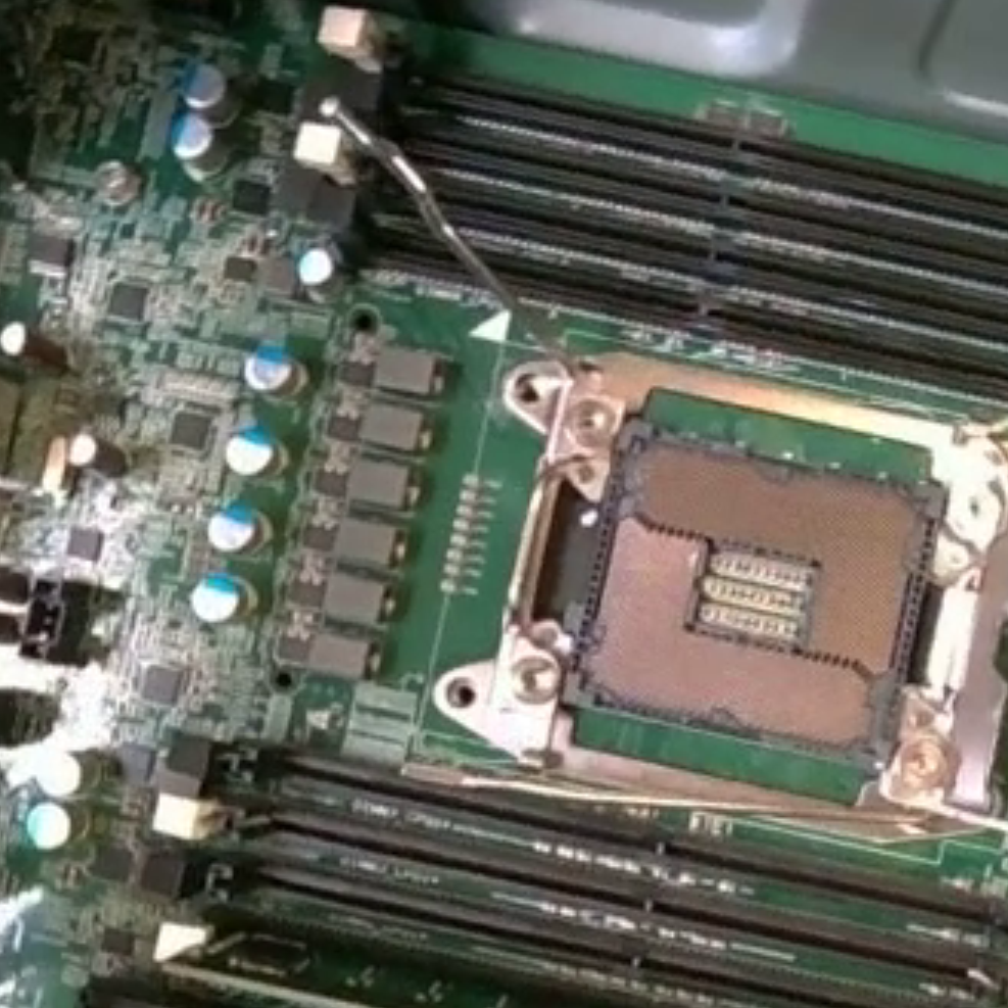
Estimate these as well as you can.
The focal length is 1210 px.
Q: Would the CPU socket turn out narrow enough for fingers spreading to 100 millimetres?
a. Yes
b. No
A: a.
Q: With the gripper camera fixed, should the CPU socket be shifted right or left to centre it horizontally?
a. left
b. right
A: a.
